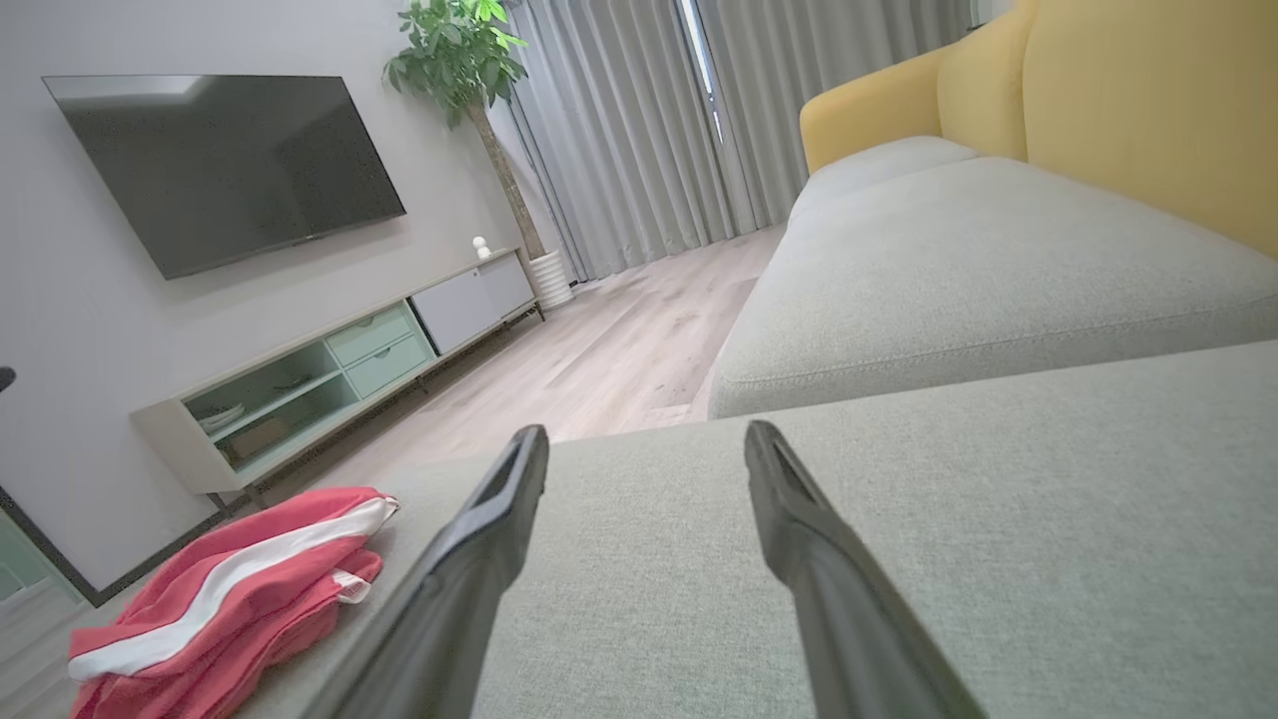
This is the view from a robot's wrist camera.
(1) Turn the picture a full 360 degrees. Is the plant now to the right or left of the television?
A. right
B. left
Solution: A
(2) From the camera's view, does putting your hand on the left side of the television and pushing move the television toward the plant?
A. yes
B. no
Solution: A
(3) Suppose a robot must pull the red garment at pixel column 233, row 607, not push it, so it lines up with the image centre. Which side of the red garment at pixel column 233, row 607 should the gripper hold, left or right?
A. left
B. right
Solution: B
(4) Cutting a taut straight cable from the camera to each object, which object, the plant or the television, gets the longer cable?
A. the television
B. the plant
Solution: B
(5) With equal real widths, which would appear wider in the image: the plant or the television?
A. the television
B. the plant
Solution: A
